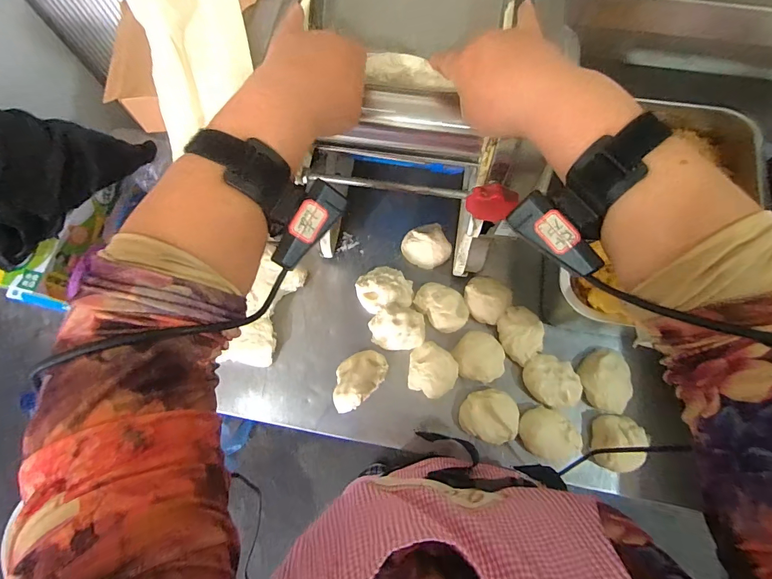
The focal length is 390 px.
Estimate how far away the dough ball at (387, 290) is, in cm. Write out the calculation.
Edge pixels: (355, 290), (413, 290)
Physical size ≈ 9.4 cm
Size in the image = 413 - 355 = 58 px
Depth = focal length · physical size / size in the image = 390 · 9.4 / 58 = 63.2 cm
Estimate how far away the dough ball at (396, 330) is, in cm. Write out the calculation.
Edge pixels: (368, 327), (425, 327)
Physical size ≈ 9.0 cm
Size in the image = 425 - 368 = 57 px
Depth = focal length · physical size / size in the image = 390 · 9.0 / 57 = 61.6 cm
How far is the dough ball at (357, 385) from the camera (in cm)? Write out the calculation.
Edge pixels: (334, 406), (384, 356)
Physical size ≈ 10.7 cm
Size in the image = √((384 - 334)² + (406 - 356)²) = 71 px
Depth = focal length · physical size / size in the image = 390 · 10.7 / 71 = 58.8 cm
